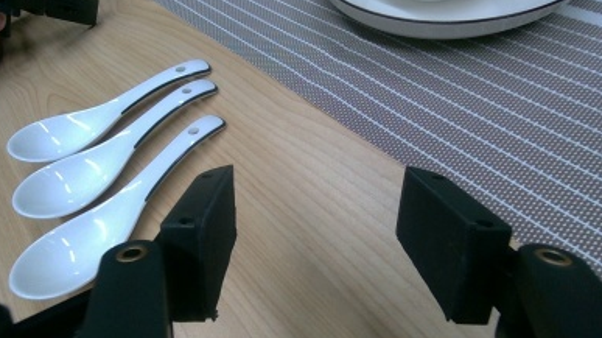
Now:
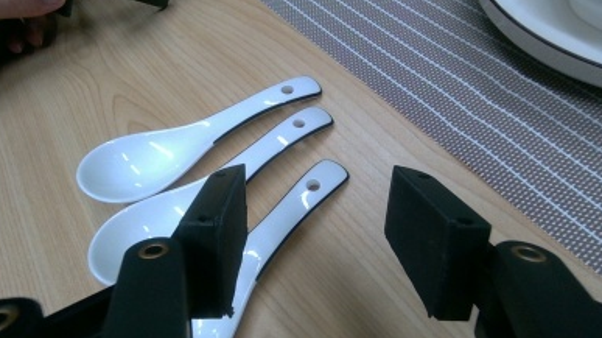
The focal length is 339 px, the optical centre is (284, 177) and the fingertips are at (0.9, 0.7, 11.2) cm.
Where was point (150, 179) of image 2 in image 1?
[69, 147]
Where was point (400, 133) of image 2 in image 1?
[268, 90]
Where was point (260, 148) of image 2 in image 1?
[156, 111]
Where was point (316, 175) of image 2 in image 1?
[197, 124]
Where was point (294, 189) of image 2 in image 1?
[179, 135]
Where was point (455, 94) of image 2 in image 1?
[310, 57]
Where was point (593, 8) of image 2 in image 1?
out of view
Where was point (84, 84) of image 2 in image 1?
[24, 90]
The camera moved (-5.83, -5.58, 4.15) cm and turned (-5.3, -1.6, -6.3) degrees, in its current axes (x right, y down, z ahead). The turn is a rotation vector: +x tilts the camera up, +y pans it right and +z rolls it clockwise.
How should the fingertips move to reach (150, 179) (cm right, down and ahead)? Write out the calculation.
In image 1: (69, 147)
Lens distortion: small
With the camera's turn undone = (69, 147) rotated by (5.3, 1.6, 6.3) degrees = (85, 93)
Disparity in y = 93 − 179 = -86 px
Pixels from centre = 93 − 177 = -84 px
Depth = (focal length × move down − pixels from centre × move ahead) ÷ disparity = (339 × (-5.58) − (-84) × 4.15) ÷ (-86) = (-1891.62 − (-348.6)) ÷ (-86) = -1543.02 ÷ (-86) = 17.9 cm
Right of the camera = (x − centre x) × depth ÷ focal length = (150 − 284) × 17.9 ÷ 339 = -7.1 cm
Down from the camera = (y − centre y) × depth ÷ focal length = (179 − 177) × 17.9 ÷ 339 = 0.1 cm
Offset = (right, down, depth) − fingertips = (-7.1, 0.1, 17.9) − (0.9, 0.7, 11.2) = (-8.0, -0.6, 6.7) cm
Between the fingers? no
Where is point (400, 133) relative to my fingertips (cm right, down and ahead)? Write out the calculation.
In image 1: (268, 90)
Lens distortion: small
With the camera's turn undone = (268, 90) rotated by (5.3, 1.6, 6.3) degrees = (289, 55)
Disparity in x = 289 − 400 = -111 px
Pixels from centre = 289 − 284 = 5 px
Depth = (focal length × move right − pixels from centre × move ahead) ÷ disparity = (339 × (-5.83) − 5 × 4.15) ÷ (-111) = (-1976.37 − 20.75) ÷ (-111) = -1997.12 ÷ (-111) = 18.0 cm
Right of the camera = (x − centre x) × depth ÷ focal length = (400 − 284) × 18.0 ÷ 339 = 6.2 cm
Down from the camera = (y − centre y) × depth ÷ focal length = (133 − 177) × 18.0 ÷ 339 = -2.3 cm
Offset = (right, down, depth) − fingertips = (6.2, -2.3, 18.0) − (0.9, 0.7, 11.2) = (5.3, -3.0, 6.8) cm
Between the fingers? no
